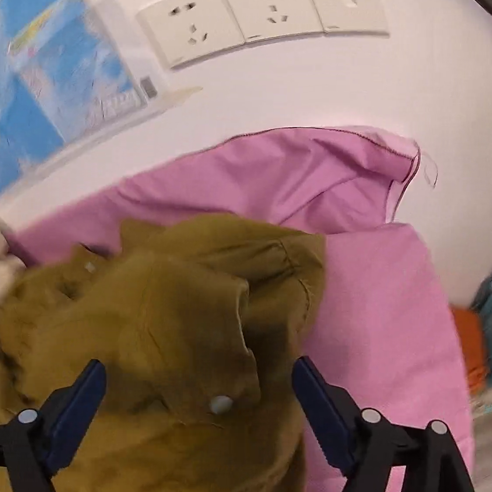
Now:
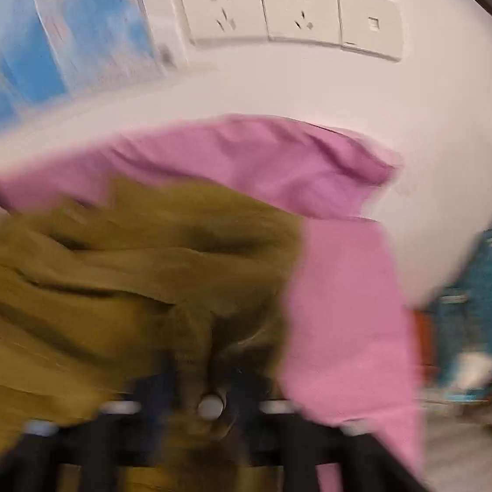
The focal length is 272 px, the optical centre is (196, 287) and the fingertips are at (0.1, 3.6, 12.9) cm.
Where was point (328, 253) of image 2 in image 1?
[359, 271]
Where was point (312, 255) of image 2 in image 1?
[341, 277]
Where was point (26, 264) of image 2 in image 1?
[41, 320]
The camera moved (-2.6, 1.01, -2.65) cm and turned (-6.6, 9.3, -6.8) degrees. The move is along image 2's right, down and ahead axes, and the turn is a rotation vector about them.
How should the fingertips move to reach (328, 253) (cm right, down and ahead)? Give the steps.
Match in image 1: (359, 271)
Lens distortion: too large to triangulate
Depth by eye ≈ 25.4 cm
Right of the camera ≈ 13.5 cm
Down from the camera ≈ -3.5 cm
Offset = (right, down, depth) - fingertips = (13.5, -3.5, 25.4) - (0.1, 3.6, 12.9) = (13.4, -7.1, 12.5) cm
Between the fingers? no
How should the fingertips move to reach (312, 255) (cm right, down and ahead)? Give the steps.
Match in image 1: (341, 277)
Lens distortion: too large to triangulate
Depth by eye ≈ 25.6 cm
Right of the camera ≈ 11.7 cm
Down from the camera ≈ -3.2 cm
Offset = (right, down, depth) - fingertips = (11.7, -3.2, 25.6) - (0.1, 3.6, 12.9) = (11.6, -6.8, 12.7) cm
Between the fingers? no
